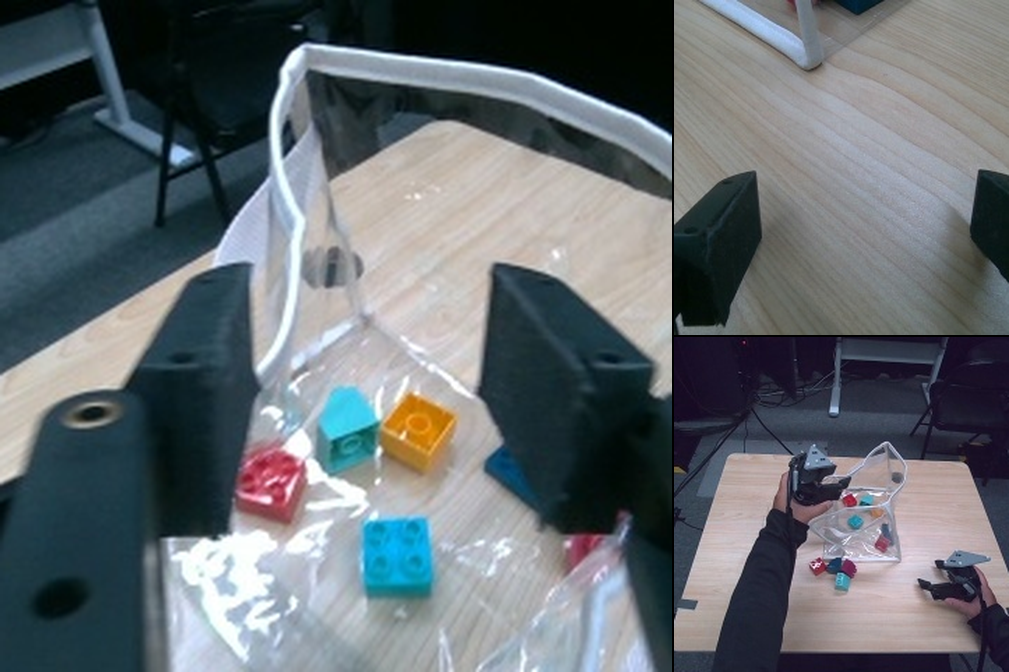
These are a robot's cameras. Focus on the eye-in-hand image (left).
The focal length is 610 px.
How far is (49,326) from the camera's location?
1.384 meters

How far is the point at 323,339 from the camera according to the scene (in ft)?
1.323

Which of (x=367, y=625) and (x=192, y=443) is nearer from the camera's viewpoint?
(x=192, y=443)

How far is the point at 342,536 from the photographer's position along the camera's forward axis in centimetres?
31.1

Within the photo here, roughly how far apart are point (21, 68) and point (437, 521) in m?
1.903

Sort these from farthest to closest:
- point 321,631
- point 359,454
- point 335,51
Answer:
1. point 359,454
2. point 321,631
3. point 335,51

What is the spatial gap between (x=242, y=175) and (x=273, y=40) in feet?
1.524

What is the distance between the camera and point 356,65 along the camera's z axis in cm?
24.7

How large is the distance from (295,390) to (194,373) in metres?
0.302

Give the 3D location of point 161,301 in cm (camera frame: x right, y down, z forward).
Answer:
(-12.8, -2.6, 44.4)

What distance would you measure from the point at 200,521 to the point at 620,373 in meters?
0.059

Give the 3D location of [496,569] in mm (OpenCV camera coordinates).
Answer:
(78, 114, 295)

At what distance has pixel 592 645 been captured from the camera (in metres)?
0.264

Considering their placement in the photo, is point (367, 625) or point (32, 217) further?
point (32, 217)

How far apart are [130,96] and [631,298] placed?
83.29 inches

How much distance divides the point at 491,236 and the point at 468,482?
0.733ft

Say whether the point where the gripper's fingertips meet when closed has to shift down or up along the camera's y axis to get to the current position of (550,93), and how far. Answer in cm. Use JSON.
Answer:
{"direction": "up", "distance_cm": 8.2}

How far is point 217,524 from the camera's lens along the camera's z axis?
8.6 centimetres

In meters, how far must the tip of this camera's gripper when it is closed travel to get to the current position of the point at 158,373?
0.042

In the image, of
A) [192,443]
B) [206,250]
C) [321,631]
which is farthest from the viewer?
[206,250]

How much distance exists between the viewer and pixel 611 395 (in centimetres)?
7.7

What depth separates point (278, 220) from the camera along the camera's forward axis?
0.209m

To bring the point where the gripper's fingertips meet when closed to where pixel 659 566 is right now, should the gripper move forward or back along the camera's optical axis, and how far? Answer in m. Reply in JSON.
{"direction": "back", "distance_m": 0.039}

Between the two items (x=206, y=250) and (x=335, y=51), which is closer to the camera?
(x=335, y=51)

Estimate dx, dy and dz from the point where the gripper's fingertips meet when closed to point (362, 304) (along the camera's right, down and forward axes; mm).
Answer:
(14, -18, 322)

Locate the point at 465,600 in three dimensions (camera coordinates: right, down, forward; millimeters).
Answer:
(61, 125, 285)

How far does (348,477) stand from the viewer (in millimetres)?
334
